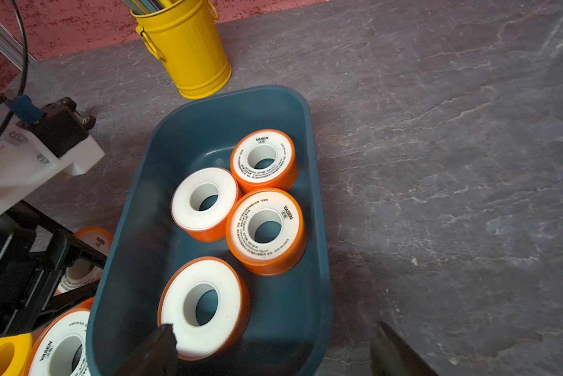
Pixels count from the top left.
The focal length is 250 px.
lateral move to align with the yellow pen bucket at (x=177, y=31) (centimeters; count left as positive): 11.6
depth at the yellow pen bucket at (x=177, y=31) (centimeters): 30.4
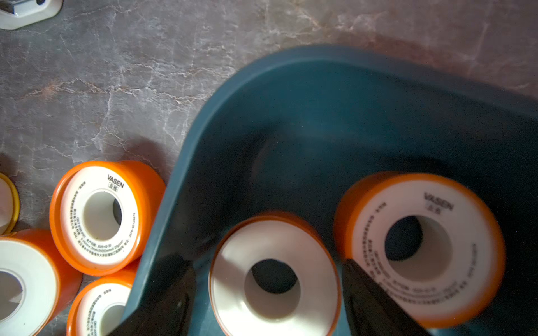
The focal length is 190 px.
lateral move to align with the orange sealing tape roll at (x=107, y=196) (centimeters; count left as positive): 11.8
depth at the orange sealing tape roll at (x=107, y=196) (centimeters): 14.0
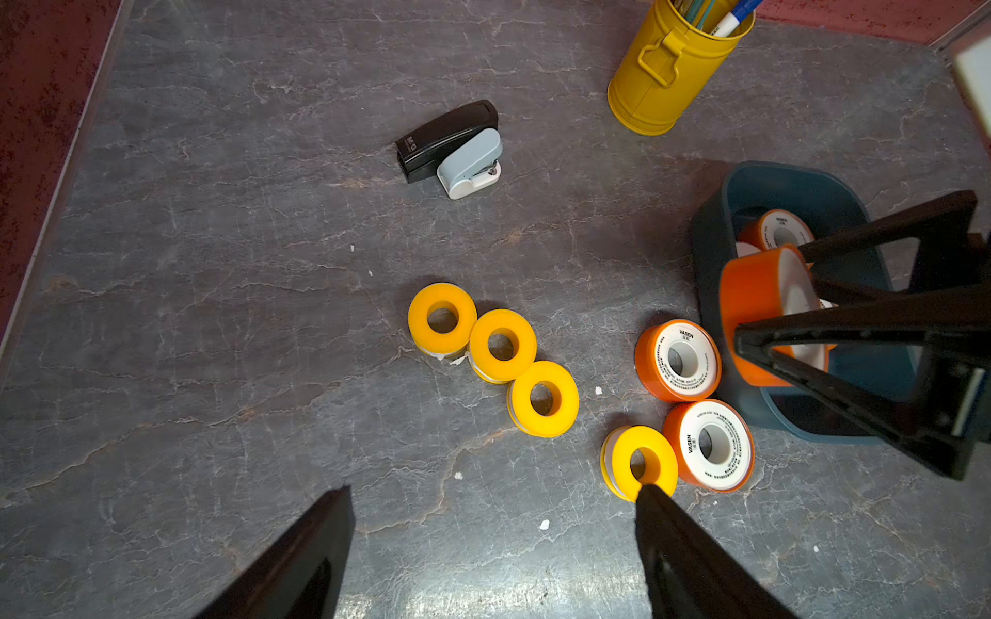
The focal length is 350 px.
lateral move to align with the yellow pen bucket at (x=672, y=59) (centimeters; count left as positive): -17.3
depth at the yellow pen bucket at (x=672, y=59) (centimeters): 33.1
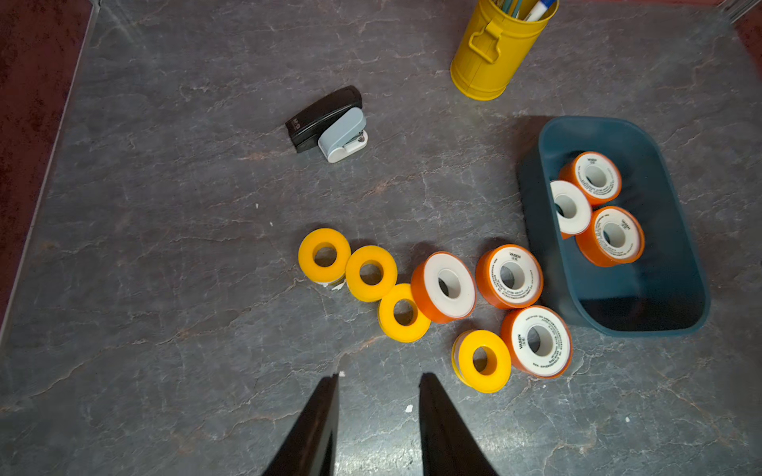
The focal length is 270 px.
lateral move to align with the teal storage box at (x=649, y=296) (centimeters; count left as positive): -34.0
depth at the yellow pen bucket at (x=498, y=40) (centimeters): 32.0
